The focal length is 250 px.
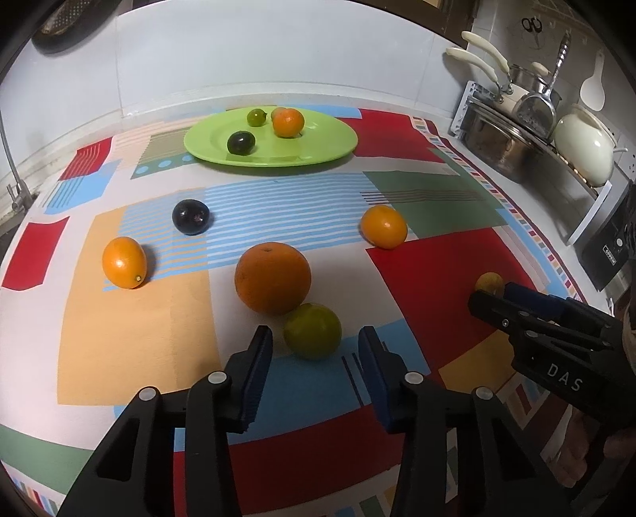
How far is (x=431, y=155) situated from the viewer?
0.338 metres

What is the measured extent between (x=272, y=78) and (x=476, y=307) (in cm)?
43.3

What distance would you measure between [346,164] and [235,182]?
0.127 meters

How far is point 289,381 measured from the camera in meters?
0.115

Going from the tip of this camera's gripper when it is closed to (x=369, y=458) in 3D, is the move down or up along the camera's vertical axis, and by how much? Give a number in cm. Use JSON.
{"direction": "down", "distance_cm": 5.9}

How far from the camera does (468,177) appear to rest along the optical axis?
1.045ft

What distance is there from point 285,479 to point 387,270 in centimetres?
14.6

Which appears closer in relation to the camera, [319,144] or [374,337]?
[374,337]

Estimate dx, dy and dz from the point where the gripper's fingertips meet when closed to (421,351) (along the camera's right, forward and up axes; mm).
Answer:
(65, 2, -15)

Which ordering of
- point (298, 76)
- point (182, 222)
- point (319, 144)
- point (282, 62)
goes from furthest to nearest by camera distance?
point (298, 76) → point (282, 62) → point (319, 144) → point (182, 222)

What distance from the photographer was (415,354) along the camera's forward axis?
0.430 ft

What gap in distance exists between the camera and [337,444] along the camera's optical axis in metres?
0.096

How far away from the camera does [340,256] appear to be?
17.1 cm

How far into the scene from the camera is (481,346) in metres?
0.138

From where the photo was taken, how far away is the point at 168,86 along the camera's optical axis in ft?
0.845

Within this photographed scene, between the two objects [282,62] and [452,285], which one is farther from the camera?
[282,62]

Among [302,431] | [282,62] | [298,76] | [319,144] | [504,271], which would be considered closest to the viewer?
[302,431]

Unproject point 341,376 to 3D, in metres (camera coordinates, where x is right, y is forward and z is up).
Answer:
(0.014, 0.119, -0.056)

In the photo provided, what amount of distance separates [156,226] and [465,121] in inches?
25.51

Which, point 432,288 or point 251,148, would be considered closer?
point 432,288

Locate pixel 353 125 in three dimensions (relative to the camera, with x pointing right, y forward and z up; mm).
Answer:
(63, 353, 240)

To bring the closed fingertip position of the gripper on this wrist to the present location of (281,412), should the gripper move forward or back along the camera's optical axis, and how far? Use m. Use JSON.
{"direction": "back", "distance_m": 0.027}

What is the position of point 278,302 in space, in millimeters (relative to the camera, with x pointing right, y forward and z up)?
(-18, 117, -16)

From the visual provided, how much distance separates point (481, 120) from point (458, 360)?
52.1 cm

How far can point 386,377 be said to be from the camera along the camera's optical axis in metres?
0.076

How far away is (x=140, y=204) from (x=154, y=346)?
148mm

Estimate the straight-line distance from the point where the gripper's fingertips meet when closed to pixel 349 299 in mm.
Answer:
33
